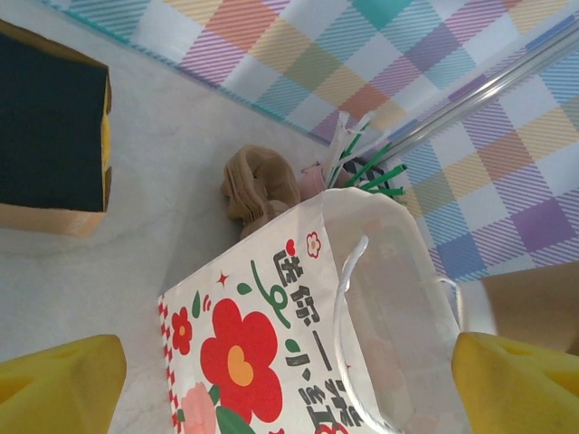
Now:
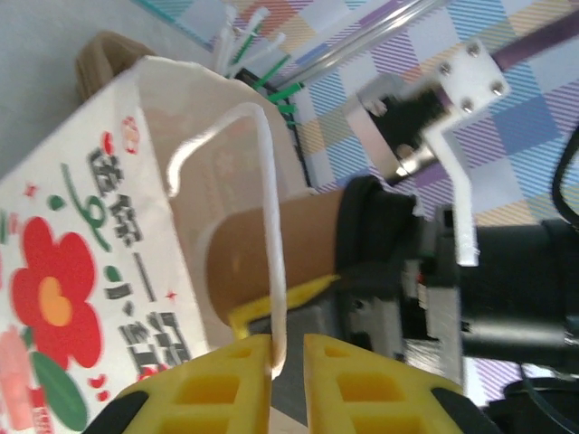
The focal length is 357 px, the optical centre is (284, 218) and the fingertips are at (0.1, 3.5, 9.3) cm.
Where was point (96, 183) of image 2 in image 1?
[280, 276]
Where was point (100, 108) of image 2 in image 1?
[286, 223]
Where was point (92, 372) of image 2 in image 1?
[273, 426]
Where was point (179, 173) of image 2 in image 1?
[351, 273]
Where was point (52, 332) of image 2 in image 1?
[237, 390]
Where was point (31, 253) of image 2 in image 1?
[220, 326]
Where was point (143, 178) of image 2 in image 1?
[323, 276]
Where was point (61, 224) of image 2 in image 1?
[248, 305]
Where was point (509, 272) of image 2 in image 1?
out of view
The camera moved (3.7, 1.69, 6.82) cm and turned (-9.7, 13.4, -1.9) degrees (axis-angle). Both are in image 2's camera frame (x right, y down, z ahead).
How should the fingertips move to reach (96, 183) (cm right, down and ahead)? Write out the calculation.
In image 1: (280, 276)
Lens distortion: small
Without the rotation = (280, 276) rotated by (9.7, -13.4, 1.9) degrees = (194, 214)
Disparity in x = 194 - 96 = 98 px
Pixels from centre = 194 - 284 = -90 px
Depth = (focal length · move right - pixels from centre · move ahead) / disparity = (357 · 3.7 - (-90) · 6.82) / 98 = (1320.9 - (-613.8)) / 98 = 1934.7 / 98 = 19.7 cm
Right of the camera = (x - centre x) · depth / focal length = (96 - 284) · 19.7 / 357 = -10.4 cm
Down from the camera = (y - centre y) · depth / focal length = (183 - 218) · 19.7 / 357 = -1.9 cm
From the fingertips = (right, down, depth) - fingertips = (-10.4, -1.9, 19.7) - (0.1, 3.5, 9.3) = (-10.5, -5.4, 10.4) cm
Between the fingers? no
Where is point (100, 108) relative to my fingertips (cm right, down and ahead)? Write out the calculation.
In image 1: (286, 223)
Lens distortion: small
Without the rotation = (286, 223) rotated by (9.7, -13.4, 1.9) degrees = (201, 160)
Disparity in x = 201 - 100 = 101 px
Pixels from centre = 201 - 284 = -83 px
Depth = (focal length · move right - pixels from centre · move ahead) / disparity = (357 · 3.7 - (-83) · 6.82) / 101 = (1320.9 - (-566.06)) / 101 = 1886.96 / 101 = 18.7 cm
Right of the camera = (x - centre x) · depth / focal length = (100 - 284) · 18.7 / 357 = -9.6 cm
Down from the camera = (y - centre y) · depth / focal length = (108 - 218) · 18.7 / 357 = -5.8 cm
From the fingertips = (right, down, depth) - fingertips = (-9.6, -5.8, 18.7) - (0.1, 3.5, 9.3) = (-9.7, -9.3, 9.4) cm
Between the fingers? no
